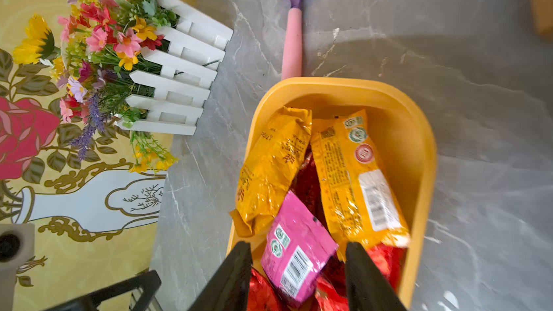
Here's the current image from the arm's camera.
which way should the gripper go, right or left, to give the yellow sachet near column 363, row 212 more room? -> left
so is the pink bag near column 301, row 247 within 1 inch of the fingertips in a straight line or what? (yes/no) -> no
